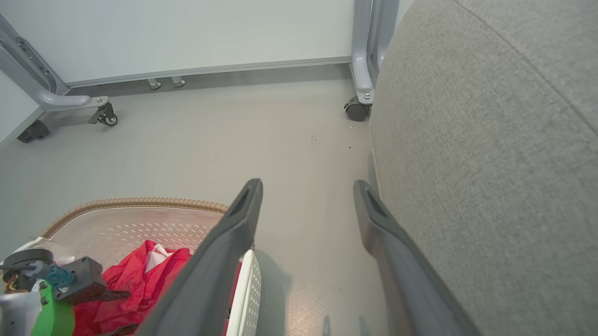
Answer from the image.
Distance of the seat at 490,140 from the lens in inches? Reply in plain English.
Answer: It's 5.1 inches away.
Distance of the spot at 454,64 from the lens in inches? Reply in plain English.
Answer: It's 6.8 inches away.
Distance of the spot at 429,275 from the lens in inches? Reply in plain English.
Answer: It's 2.5 inches away.
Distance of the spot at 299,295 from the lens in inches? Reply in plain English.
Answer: It's 13.9 inches away.
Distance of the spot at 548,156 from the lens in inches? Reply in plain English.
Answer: It's 4.0 inches away.
